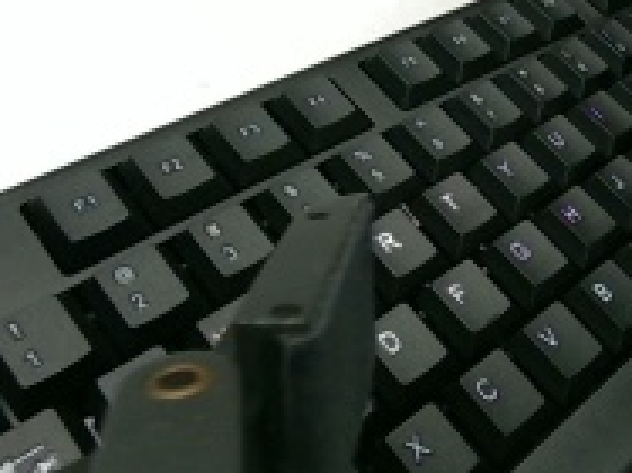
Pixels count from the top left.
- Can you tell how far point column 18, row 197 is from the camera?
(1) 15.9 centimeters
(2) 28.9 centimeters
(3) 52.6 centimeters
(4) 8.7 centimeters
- (1)
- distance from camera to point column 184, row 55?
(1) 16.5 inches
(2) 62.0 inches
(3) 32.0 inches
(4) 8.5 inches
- (4)
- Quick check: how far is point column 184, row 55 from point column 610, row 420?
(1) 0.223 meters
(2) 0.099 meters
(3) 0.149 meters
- (3)
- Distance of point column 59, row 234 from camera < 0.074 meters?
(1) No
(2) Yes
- (1)
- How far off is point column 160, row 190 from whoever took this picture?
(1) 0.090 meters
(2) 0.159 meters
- (2)
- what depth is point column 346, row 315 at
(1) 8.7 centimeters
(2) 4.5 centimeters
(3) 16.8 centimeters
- (1)
